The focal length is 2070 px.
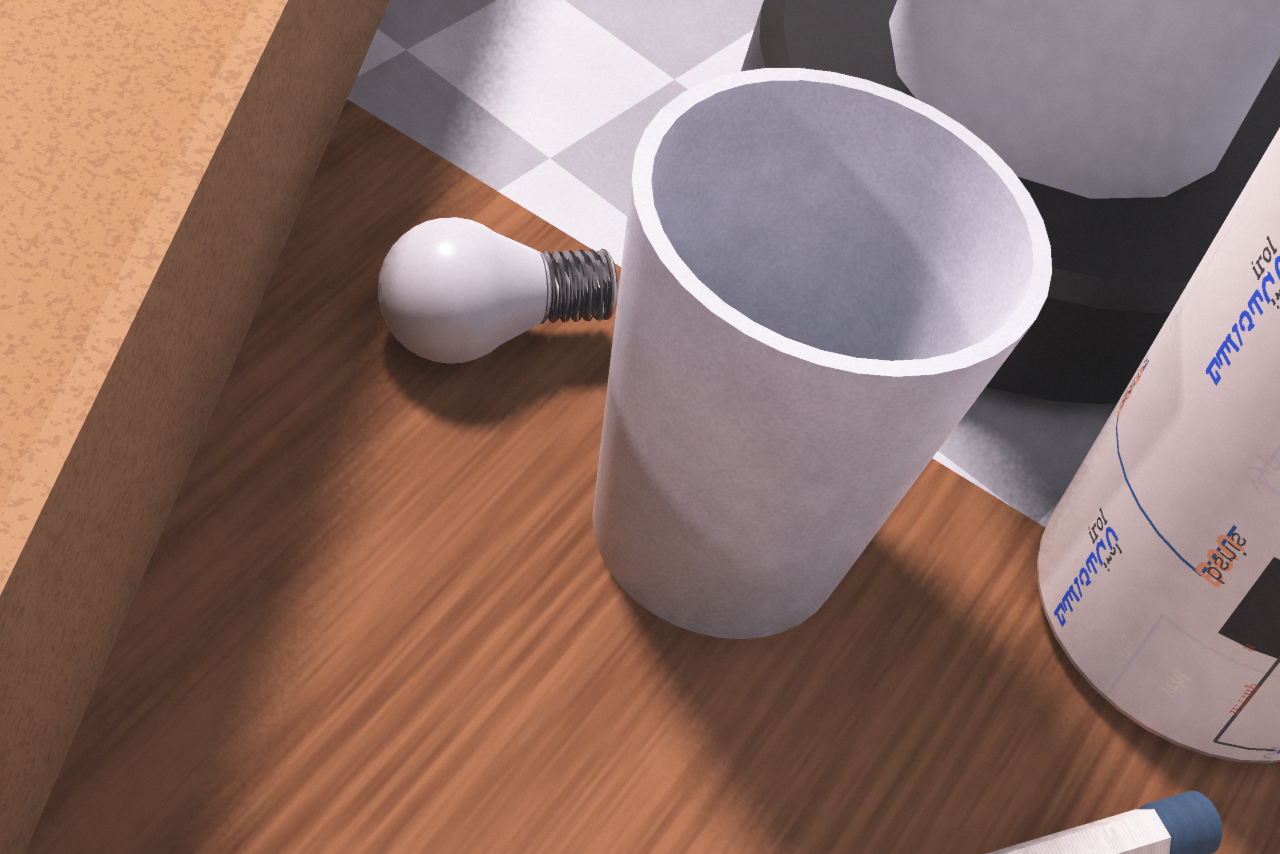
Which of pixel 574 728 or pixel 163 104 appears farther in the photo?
pixel 163 104

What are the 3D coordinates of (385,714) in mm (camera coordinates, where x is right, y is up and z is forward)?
(-42, -47, 339)

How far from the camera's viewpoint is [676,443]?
32.5 cm

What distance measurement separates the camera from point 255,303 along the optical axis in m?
0.385

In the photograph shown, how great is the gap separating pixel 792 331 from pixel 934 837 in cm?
9.2

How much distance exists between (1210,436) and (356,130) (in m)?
0.190

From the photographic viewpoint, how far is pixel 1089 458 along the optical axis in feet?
1.211

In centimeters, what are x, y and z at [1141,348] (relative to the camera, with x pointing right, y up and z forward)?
(9.8, 1.5, 40.4)

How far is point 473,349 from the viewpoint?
14.89 inches

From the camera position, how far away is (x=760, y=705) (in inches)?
14.00

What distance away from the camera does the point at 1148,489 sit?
342 mm

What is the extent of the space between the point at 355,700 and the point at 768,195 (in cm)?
10.9

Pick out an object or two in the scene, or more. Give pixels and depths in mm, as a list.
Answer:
- bulb (484, 289): 373 mm

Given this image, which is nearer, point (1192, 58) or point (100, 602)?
point (100, 602)

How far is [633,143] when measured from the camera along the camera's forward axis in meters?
0.443

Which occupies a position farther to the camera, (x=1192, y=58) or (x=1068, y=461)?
(x=1068, y=461)

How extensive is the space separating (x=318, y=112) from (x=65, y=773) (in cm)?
14.1

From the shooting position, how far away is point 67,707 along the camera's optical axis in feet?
1.023
